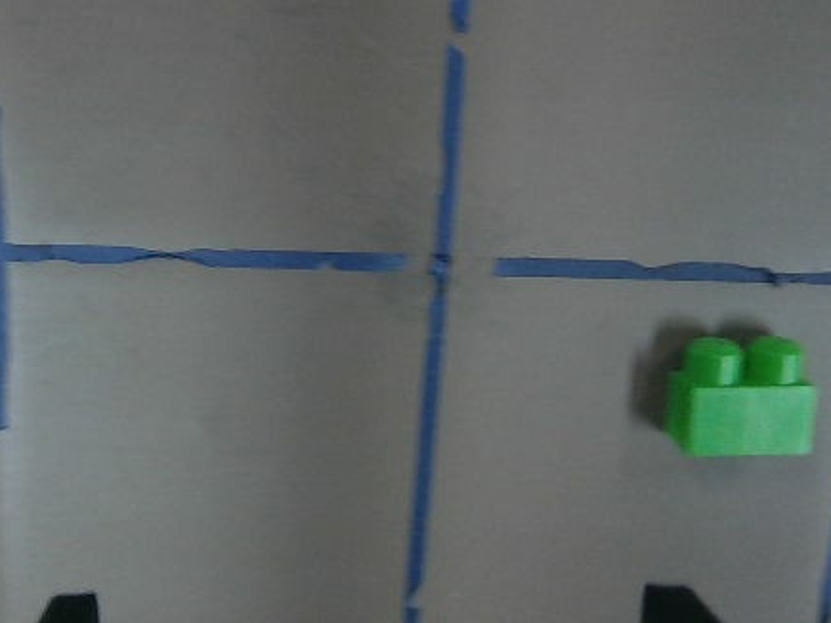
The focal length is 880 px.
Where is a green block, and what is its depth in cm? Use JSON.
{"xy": [740, 404], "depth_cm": 45.7}
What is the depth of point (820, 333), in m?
0.479
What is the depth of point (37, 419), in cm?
50.2
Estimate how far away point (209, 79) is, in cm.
45.7
